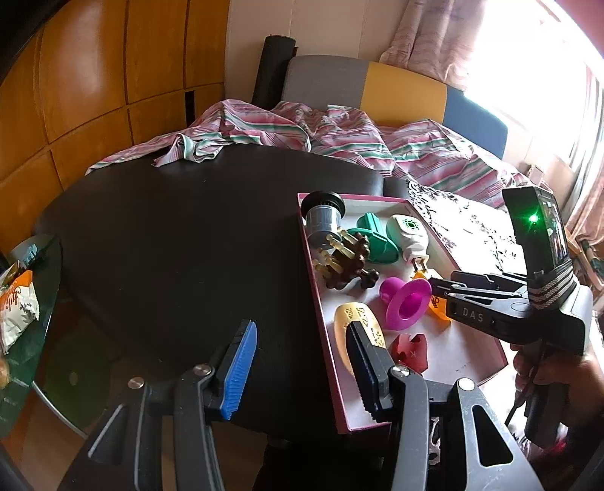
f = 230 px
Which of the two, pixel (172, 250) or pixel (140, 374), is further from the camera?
pixel (172, 250)

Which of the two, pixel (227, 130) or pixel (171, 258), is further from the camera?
pixel (227, 130)

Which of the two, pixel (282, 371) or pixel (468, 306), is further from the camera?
pixel (282, 371)

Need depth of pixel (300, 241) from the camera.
30.2 cm

